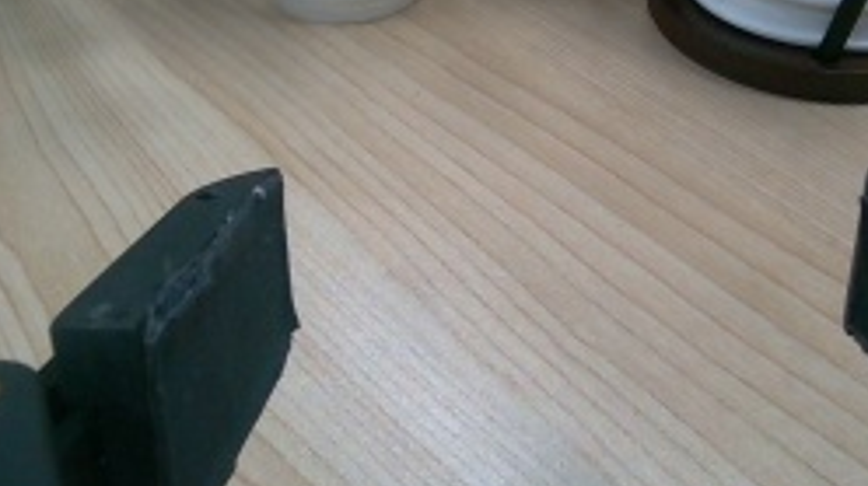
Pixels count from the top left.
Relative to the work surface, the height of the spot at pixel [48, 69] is 0 mm.
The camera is 140 mm above the work surface.
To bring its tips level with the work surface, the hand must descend 61 mm.
